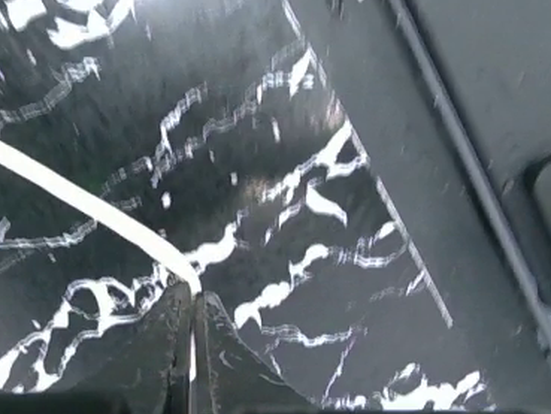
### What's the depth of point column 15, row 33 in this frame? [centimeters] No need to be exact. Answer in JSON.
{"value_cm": 22}

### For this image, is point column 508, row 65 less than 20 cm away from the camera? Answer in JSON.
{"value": false}

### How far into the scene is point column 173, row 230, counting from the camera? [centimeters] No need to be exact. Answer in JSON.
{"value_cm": 25}

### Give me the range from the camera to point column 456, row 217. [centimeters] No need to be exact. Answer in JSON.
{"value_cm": 27}

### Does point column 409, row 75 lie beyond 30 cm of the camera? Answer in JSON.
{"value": false}

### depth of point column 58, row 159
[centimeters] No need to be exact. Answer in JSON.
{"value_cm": 23}

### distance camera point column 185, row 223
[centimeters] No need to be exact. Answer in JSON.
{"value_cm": 25}

